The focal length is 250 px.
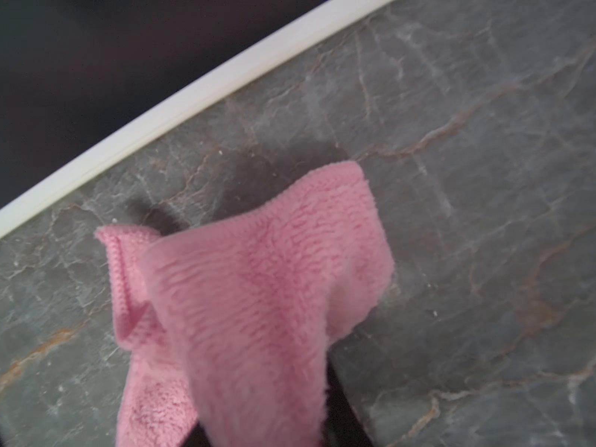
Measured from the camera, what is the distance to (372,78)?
0.087 m

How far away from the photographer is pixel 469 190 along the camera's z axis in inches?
3.63

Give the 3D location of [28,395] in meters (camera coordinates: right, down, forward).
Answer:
(-0.131, 0.077, 0.112)

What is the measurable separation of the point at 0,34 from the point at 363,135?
0.467ft

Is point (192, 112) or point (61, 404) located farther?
point (61, 404)

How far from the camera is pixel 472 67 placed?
8.6cm

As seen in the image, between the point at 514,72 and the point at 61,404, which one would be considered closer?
the point at 514,72

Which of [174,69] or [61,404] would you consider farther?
[61,404]

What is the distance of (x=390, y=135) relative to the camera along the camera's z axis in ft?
0.295

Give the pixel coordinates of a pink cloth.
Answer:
(255,289)

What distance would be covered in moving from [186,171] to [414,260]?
0.301ft

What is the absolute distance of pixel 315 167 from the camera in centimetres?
9.2

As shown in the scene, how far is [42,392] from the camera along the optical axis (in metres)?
0.112

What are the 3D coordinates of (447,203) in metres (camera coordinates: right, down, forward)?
(0.052, -0.007, 0.093)

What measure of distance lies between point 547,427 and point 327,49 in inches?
6.08

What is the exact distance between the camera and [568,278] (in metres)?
0.096

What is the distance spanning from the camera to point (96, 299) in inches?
4.07
